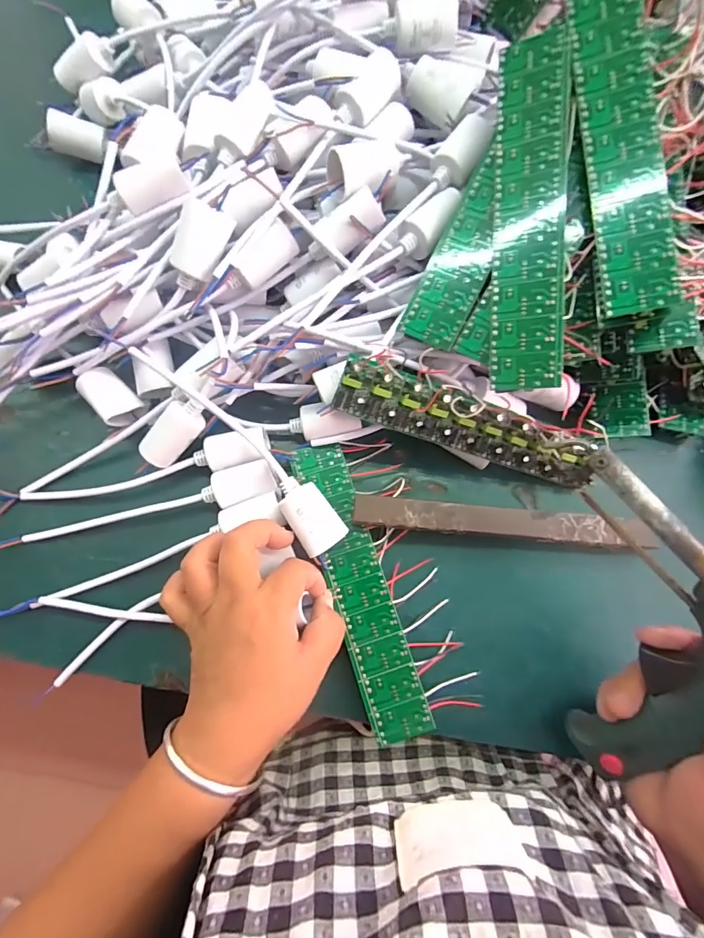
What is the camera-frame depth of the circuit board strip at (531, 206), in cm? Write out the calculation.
Edge pixels: (536, 34), (524, 390)
Physical size across the line of sight ≈ 20.6 cm
Size in the image = √((536 - 524)² + (390 - 34)²) = 356 px
Focal length ≈ 440 px
Distance from the camera = focal length × physical size / size in the image = 440 × 20.6 / 356 = 25.5 cm
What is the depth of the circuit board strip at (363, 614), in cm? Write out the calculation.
Edge pixels: (309, 447), (407, 740)
Physical size across the line of sight ≈ 21.5 cm
Size in the image = √((407 - 309)² + (740 - 447)²) = 309 px
Distance from the camera = focal length × physical size / size in the image = 440 × 21.5 / 309 = 30.6 cm
